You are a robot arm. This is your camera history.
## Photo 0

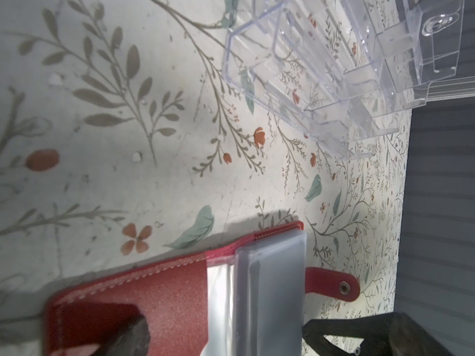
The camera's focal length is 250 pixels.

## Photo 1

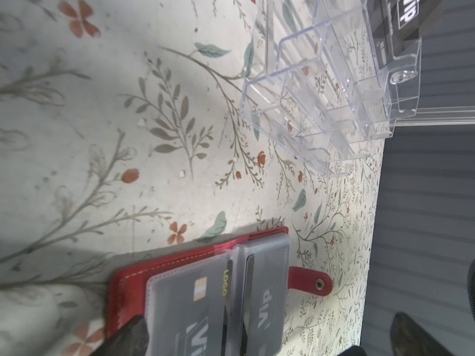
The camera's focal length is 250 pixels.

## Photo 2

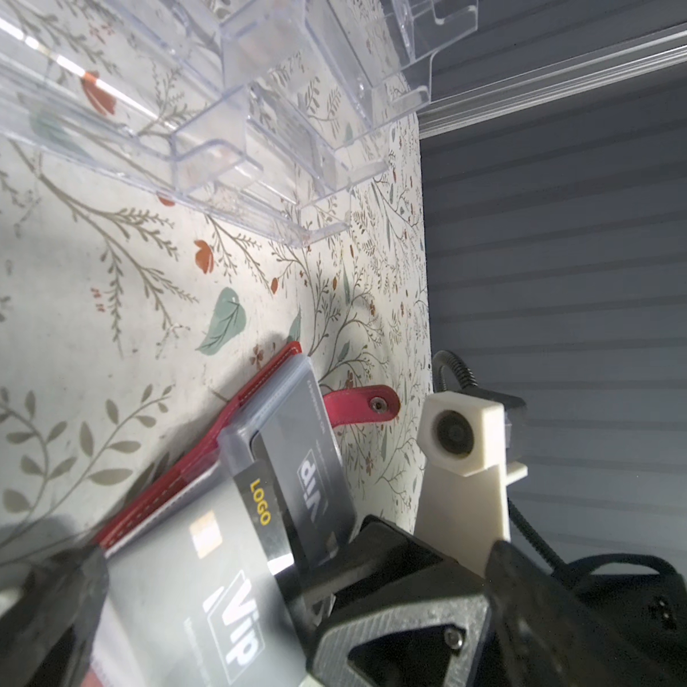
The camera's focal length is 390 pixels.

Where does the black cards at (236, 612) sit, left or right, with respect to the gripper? Left
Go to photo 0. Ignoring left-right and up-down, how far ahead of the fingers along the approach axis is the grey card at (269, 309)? 3.3 cm
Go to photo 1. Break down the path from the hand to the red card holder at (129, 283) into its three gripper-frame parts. 5.9 cm to the left; 0.6 cm up; 1.4 cm forward
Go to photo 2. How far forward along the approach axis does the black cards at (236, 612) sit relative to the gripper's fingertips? 0.9 cm
